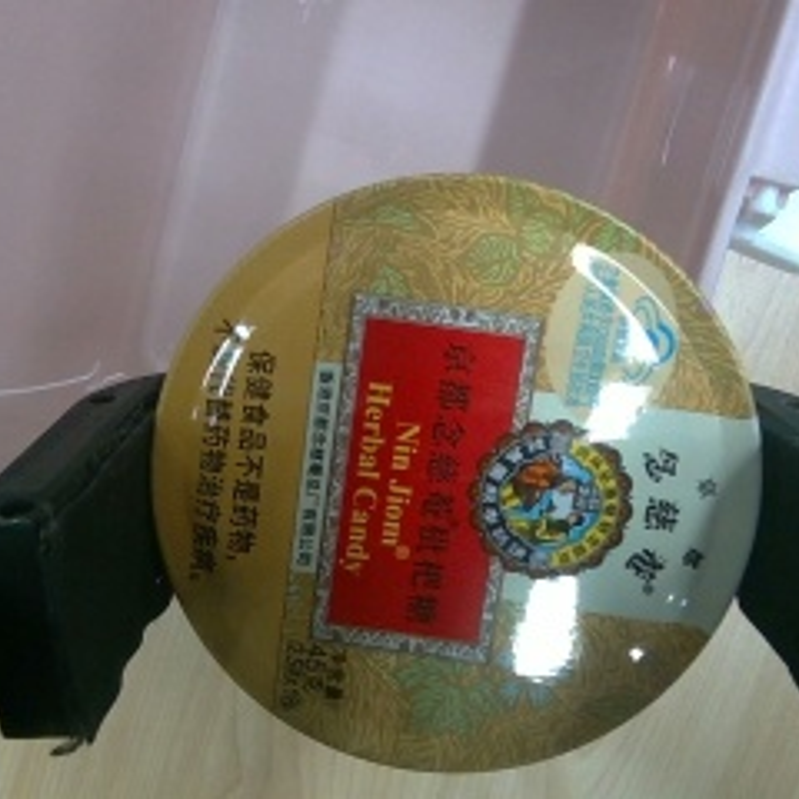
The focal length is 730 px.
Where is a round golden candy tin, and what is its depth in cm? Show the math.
Pixel: (457, 454)
Edge pixels: (158, 474), (757, 474)
Size in the image = 757 − 158 = 599 px
Real size ≈ 6.9 cm
Depth = focal length × real size / size in the image = 730 × 6.9 / 599 = 8.4 cm
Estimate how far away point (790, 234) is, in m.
0.13
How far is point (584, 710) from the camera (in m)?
0.09
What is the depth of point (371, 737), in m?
0.09
